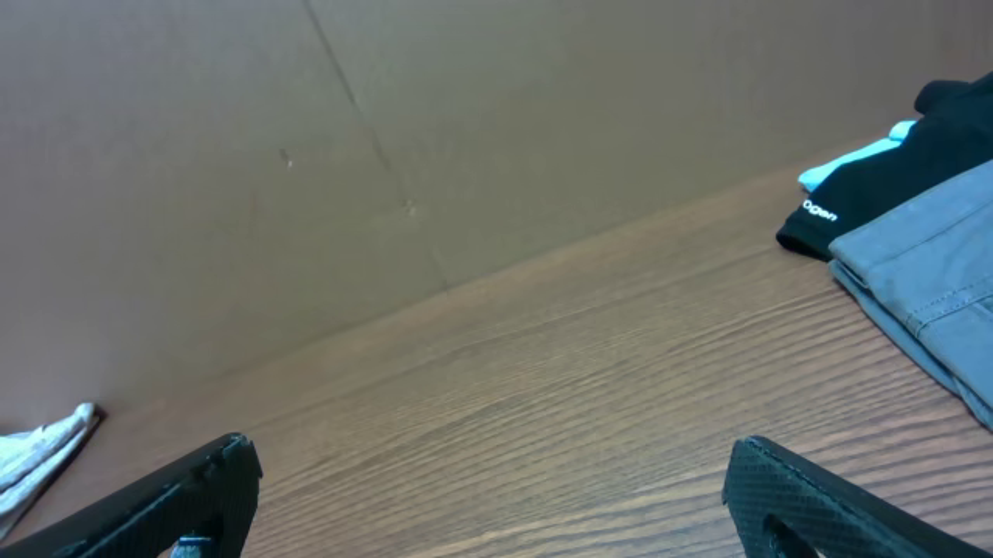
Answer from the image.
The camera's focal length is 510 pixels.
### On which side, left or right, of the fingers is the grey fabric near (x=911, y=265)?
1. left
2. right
2

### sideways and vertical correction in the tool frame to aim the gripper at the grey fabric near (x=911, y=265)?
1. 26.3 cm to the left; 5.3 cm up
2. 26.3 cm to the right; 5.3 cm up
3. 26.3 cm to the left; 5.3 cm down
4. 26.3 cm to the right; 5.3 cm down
4

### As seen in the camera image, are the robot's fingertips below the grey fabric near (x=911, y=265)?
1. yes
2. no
1

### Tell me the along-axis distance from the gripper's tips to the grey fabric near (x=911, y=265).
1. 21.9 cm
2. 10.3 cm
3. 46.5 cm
1

